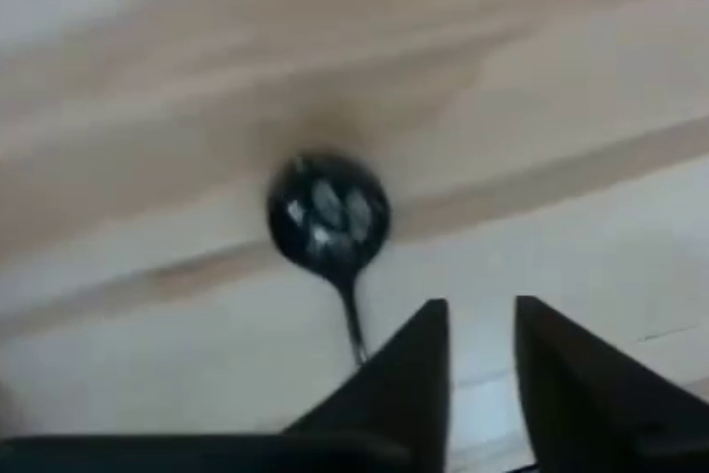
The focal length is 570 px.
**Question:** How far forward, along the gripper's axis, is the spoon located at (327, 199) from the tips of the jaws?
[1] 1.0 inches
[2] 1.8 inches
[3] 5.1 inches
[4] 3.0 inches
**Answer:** 4

